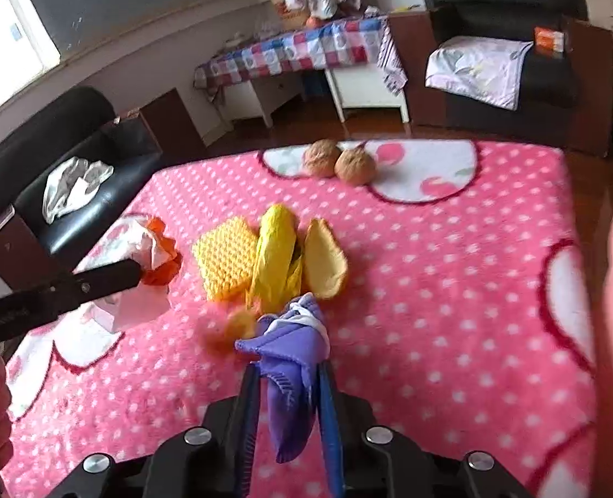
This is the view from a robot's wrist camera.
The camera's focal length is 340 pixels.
real distance pixel (188, 334) to pixel (474, 29): 174.3 cm
pixel (188, 334) z distance from camera: 23.3 cm
distance between pixel (282, 159) and pixel (281, 138): 153.8 cm
Euclidean distance pixel (320, 194) to pixel (507, 146): 18.8 cm
distance camera to pixel (282, 159): 37.2 cm
pixel (474, 29) distance to camera: 121.0 cm
